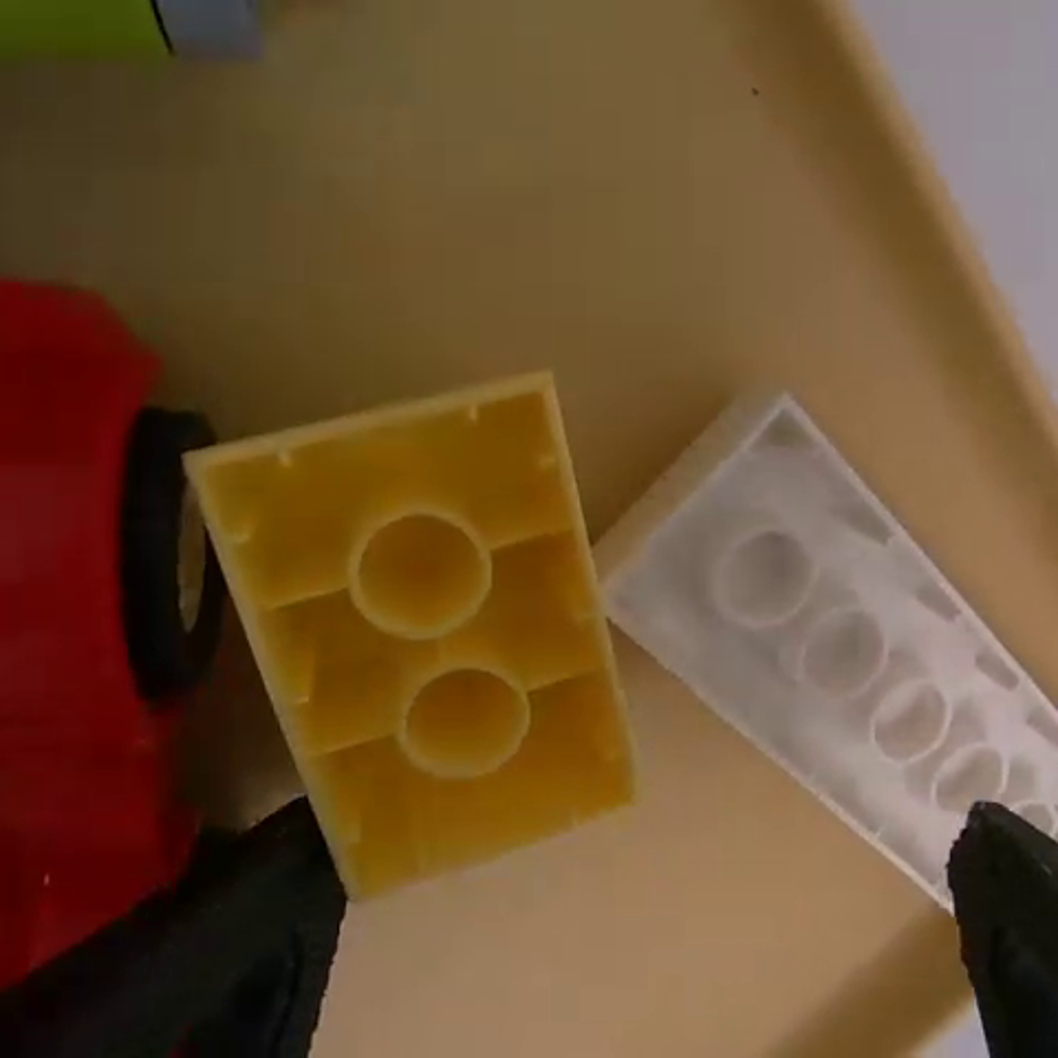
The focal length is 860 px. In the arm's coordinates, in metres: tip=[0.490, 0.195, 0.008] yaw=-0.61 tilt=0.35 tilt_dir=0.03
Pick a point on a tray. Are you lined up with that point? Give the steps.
Tray: at (673, 203)
Spot straight below the gripper: (594, 750)
Error right in the picture ≈ 0.010 m
Error up in the picture ≈ 0.069 m
Picture right, in the arm's axes = (cos(yaw), sin(yaw)) = (cos(-0.61), sin(-0.61)) = (0.820, -0.573)
Picture up, in the arm's axes = (-sin(yaw), cos(yaw)) = (0.573, 0.820)
Move = error right · picture right + error up · picture up = 0.010 · (0.820, -0.573) + 0.069 · (0.573, 0.820) = (0.048, 0.051) m
Goal = tip + move = (0.490, 0.195) + (0.048, 0.051) = (0.538, 0.246) m
Distance to move = √(0.048² + 0.051²) = 0.070 m
Lined up (within 0.02 m)? 0.070 ≥ 0.02, so no
